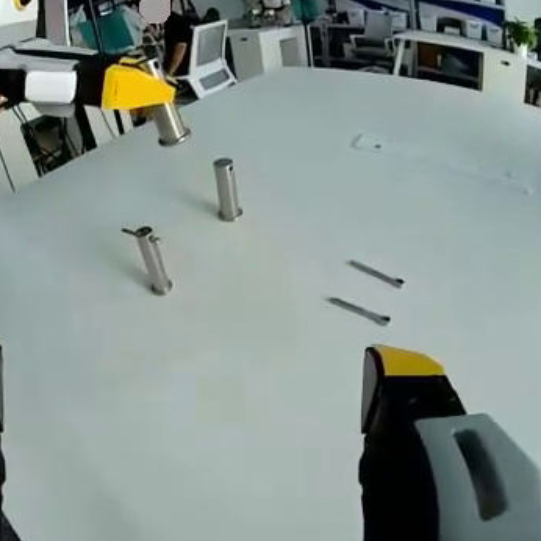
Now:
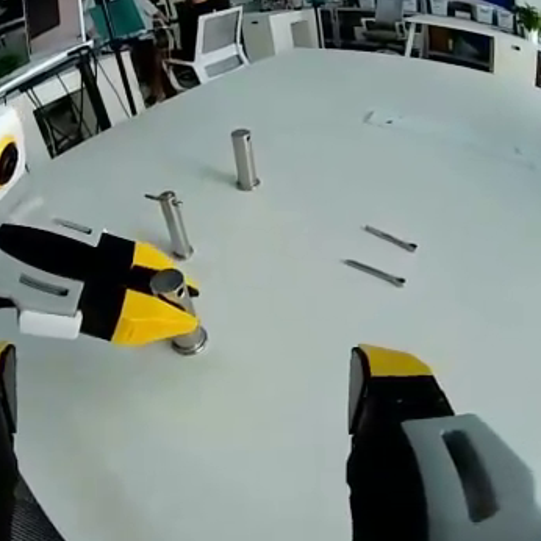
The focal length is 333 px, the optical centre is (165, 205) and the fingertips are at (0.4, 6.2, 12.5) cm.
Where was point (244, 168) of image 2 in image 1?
[226, 198]
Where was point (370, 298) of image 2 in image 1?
[354, 337]
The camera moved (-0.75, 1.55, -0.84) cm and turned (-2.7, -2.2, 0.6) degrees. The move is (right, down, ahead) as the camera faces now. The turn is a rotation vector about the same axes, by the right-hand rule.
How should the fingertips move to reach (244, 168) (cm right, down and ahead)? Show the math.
In image 1: (226, 198)
Lens distortion: too large to triangulate
Estimated depth ≈ 33.8 cm
Right of the camera ≈ 8.2 cm
Down from the camera ≈ -3.9 cm
Offset = (right, down, depth) - fingertips = (8.2, -3.9, 33.8) - (0.4, 6.2, 12.5) = (7.8, -10.1, 21.3) cm
Between the fingers? no
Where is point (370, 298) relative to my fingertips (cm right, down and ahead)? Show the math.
In image 1: (354, 337)
Lens distortion: too large to triangulate
Estimated depth ≈ 19.7 cm
Right of the camera ≈ 14.5 cm
Down from the camera ≈ 6.6 cm
Offset = (right, down, depth) - fingertips = (14.5, 6.6, 19.7) - (0.4, 6.2, 12.5) = (14.1, 0.4, 7.2) cm
Between the fingers? no
